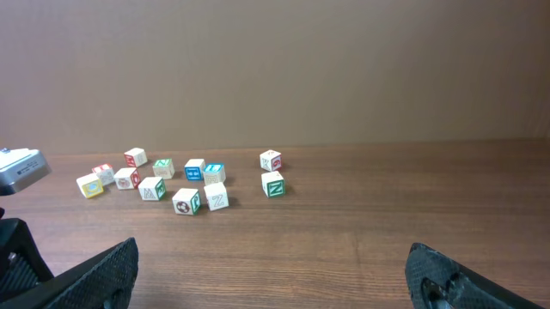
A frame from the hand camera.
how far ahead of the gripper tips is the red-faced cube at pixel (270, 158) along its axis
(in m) In the pointing direction, the distance still to close between the jaws and the red-faced cube at pixel (270, 158) is 0.400 meters.
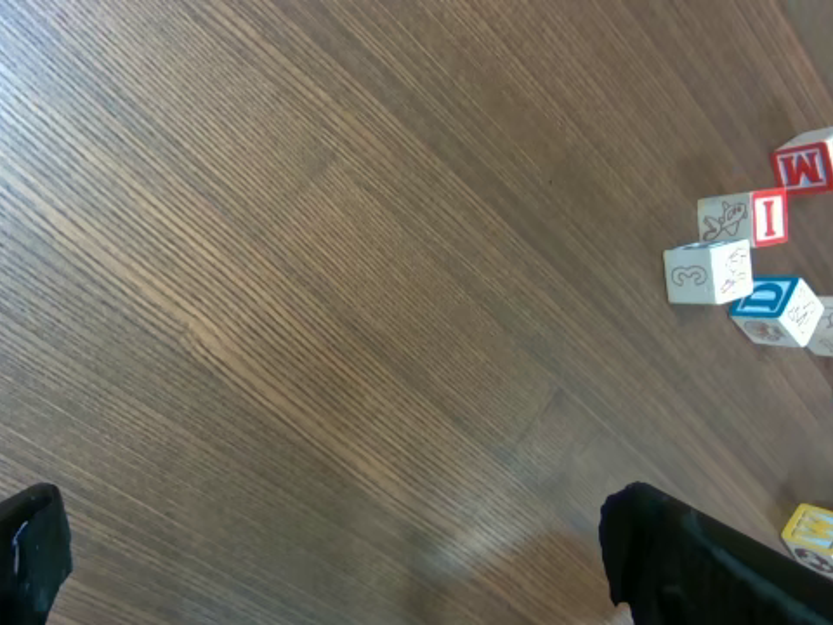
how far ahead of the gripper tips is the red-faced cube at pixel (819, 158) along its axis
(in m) In the pointing direction, the distance still to close between the jaws and the red-faced cube at pixel (819, 158) is 0.263 meters.
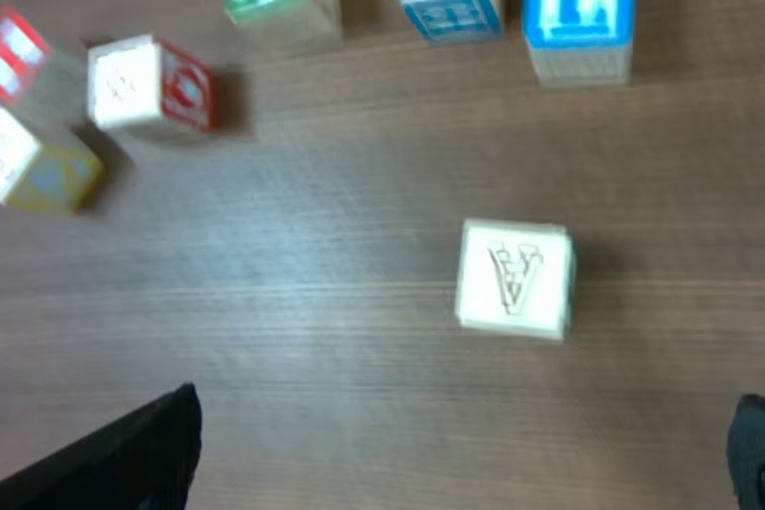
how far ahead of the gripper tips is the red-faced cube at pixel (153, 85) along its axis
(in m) In the pointing direction, the distance still to close between the jaws and the red-faced cube at pixel (153, 85) is 0.129 meters.
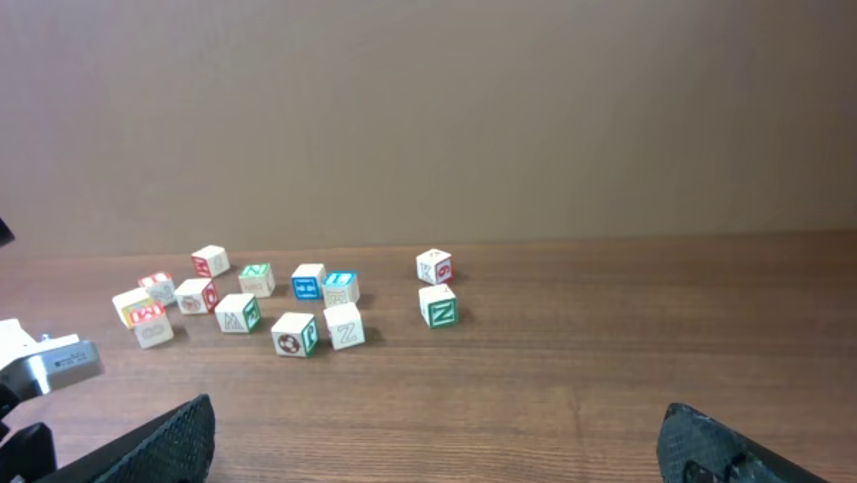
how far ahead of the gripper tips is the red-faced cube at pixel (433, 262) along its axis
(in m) In the pointing direction, the distance still to close between the jaws and the red-faced cube at pixel (433, 262) is 0.400 meters.
